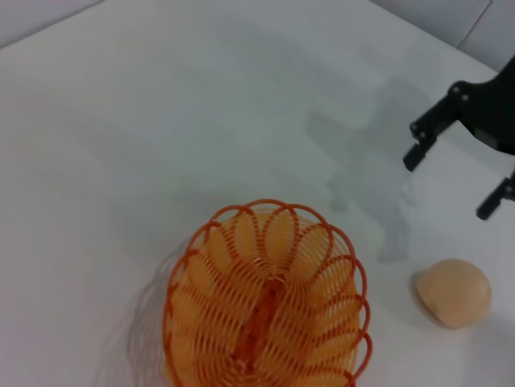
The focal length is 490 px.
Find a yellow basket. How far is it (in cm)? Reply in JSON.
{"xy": [265, 306], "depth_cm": 34.7}
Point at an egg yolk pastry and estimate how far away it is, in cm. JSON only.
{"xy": [455, 293], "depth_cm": 39.3}
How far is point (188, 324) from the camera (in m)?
0.315
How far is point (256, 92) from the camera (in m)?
0.543
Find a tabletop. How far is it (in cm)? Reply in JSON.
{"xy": [162, 97], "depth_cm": 48.6}
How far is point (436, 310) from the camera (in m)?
0.406
